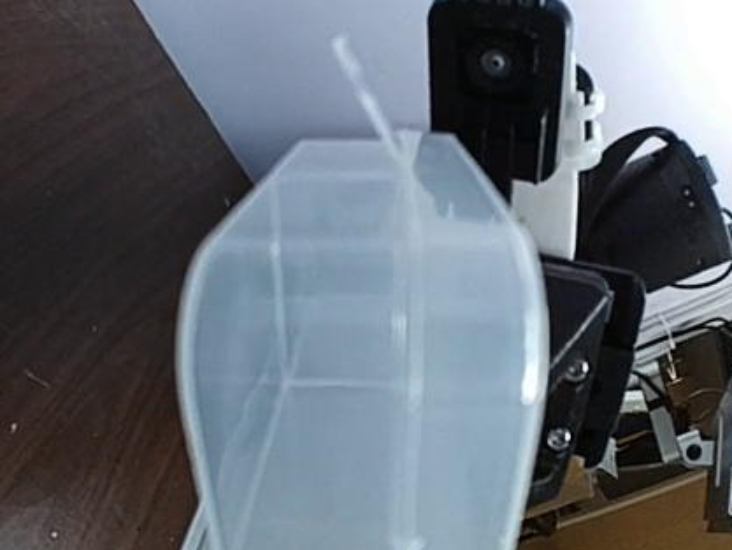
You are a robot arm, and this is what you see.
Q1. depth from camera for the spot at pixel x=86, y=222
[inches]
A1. 13.6 inches

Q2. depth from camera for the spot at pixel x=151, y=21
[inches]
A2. 22.4 inches

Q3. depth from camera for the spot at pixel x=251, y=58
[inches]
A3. 23.0 inches

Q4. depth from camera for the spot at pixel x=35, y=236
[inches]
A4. 11.9 inches

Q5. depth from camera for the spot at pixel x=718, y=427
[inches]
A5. 27.5 inches

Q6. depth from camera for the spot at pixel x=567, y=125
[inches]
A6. 6.4 inches

